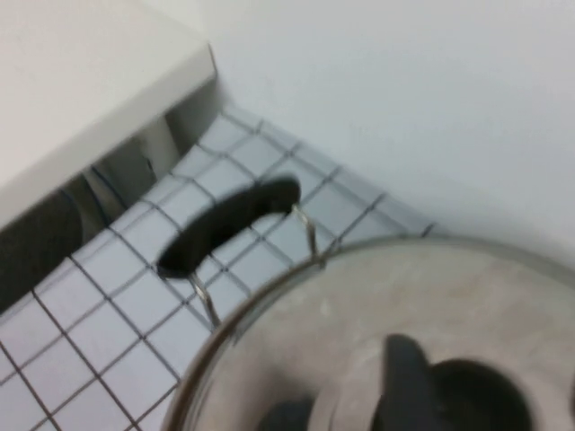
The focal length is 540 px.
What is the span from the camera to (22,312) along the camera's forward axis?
14.59 inches

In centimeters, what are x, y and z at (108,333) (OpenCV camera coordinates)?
(-11.3, 7.4, 35.7)

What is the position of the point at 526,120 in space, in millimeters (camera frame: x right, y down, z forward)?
(126, -52, 279)

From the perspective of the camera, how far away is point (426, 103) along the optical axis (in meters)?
0.321

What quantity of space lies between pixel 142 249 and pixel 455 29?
0.251m

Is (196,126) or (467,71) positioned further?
(196,126)

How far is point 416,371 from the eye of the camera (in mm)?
95

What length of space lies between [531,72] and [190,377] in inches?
8.22

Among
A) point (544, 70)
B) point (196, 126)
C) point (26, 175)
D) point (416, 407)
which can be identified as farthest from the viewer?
point (196, 126)

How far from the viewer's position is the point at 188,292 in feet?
1.210

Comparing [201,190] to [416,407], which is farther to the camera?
[201,190]

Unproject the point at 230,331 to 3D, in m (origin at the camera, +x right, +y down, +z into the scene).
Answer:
(-0.020, 0.044, 0.217)

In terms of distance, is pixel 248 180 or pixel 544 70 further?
pixel 248 180

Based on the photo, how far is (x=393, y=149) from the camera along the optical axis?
0.367 metres

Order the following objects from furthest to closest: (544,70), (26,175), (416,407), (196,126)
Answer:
(196,126)
(26,175)
(544,70)
(416,407)

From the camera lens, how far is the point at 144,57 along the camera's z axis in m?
0.440

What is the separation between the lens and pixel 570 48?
240 millimetres

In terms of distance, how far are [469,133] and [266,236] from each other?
15.5 cm

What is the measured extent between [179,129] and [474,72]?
1.047ft

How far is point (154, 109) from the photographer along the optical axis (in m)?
0.436

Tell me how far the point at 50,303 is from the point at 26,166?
9.7 cm

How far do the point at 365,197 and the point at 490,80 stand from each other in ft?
0.474

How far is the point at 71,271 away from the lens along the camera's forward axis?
38.9 centimetres
